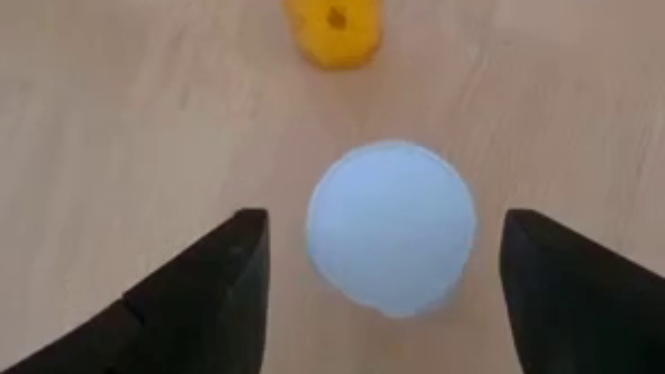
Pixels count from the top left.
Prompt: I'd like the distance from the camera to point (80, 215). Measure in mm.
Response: 177 millimetres.

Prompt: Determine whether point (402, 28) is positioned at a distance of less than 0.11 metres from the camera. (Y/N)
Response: N.

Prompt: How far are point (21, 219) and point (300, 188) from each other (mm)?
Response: 69 millimetres.

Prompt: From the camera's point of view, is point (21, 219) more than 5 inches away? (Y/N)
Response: Y.

